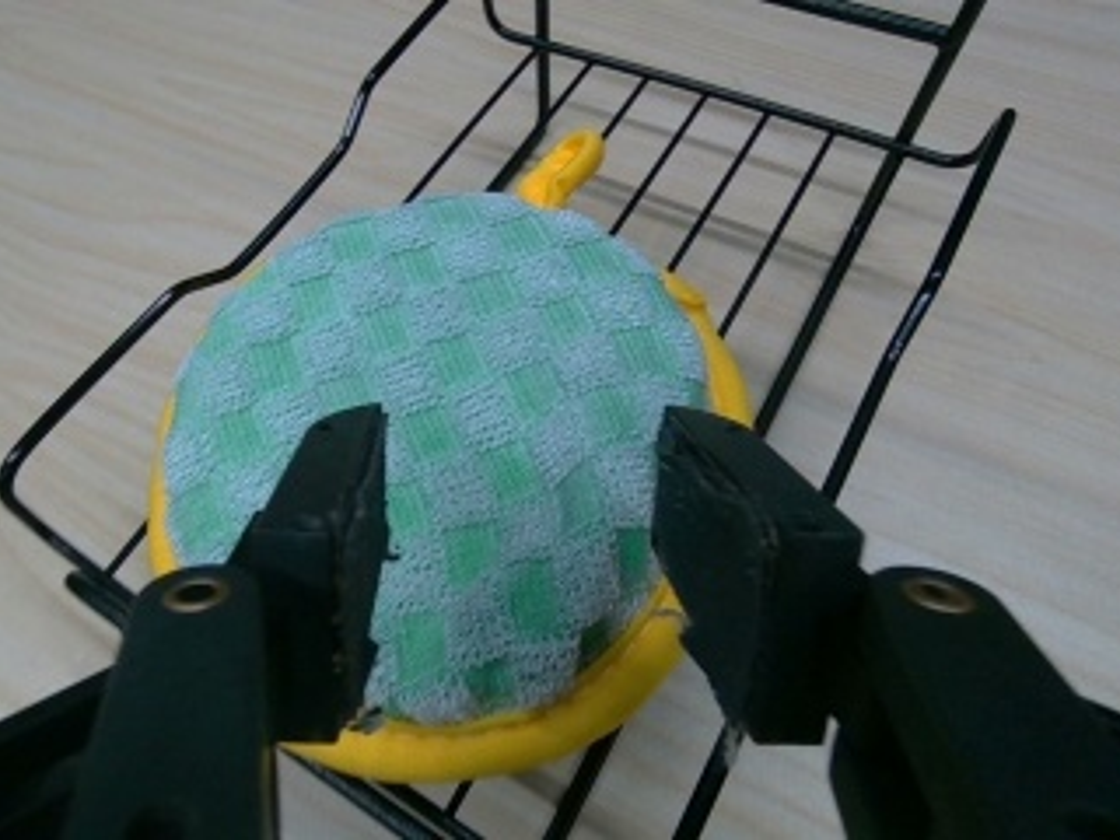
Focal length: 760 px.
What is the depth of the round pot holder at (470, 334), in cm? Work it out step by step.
Actual size ≈ 11.2 cm
Opposite edges: (304, 241), (615, 728)
Size in pixels = √((615 − 304)² + (728 − 241)²) = 578 px
Distance = focal length × actual size / size in pixels = 760 × 11.2 / 578 = 14.7 cm
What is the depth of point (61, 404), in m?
0.16
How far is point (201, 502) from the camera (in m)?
0.12
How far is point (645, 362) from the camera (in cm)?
13.9
